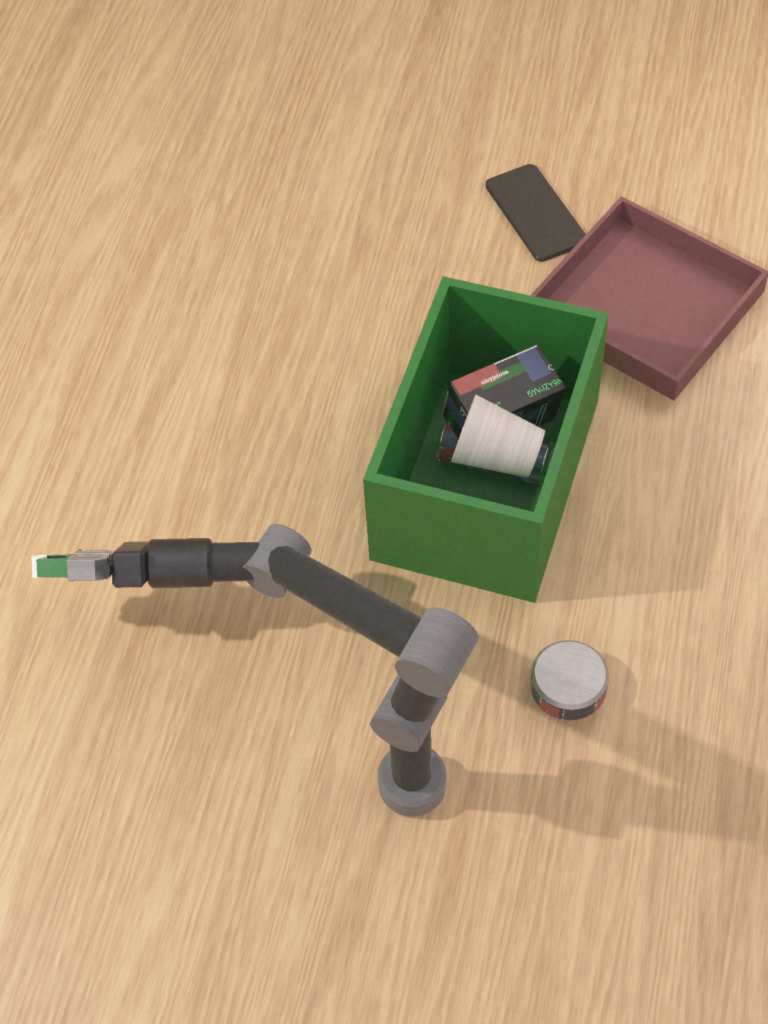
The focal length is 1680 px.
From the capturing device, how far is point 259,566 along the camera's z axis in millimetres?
1799

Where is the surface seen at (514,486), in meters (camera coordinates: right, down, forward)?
(0.156, -0.031, 2.008)

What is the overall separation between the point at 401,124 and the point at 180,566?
843 mm

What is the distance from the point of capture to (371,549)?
76.38 inches

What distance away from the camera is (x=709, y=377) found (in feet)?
6.86

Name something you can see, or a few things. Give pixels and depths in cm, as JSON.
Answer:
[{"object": "tray", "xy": [656, 293], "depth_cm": 216.2}, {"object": "phone", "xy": [535, 212], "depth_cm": 223.8}]

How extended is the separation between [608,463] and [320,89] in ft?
2.45

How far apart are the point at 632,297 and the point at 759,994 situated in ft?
2.96

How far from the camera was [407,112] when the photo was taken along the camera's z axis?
235.9 cm

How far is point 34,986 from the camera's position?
170.3 centimetres

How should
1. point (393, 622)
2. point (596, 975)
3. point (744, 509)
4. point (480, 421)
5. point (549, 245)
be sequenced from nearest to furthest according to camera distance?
1. point (393, 622)
2. point (596, 975)
3. point (480, 421)
4. point (744, 509)
5. point (549, 245)

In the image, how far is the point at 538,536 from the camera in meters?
1.80

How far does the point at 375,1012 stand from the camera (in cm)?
167.7

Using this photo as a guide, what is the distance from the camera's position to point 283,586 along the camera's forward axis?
178.0cm

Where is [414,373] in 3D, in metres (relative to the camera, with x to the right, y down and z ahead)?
(0.034, -0.156, 1.896)

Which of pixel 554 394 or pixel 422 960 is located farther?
pixel 554 394

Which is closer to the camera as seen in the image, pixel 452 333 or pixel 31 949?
pixel 31 949

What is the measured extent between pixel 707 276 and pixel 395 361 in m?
0.42
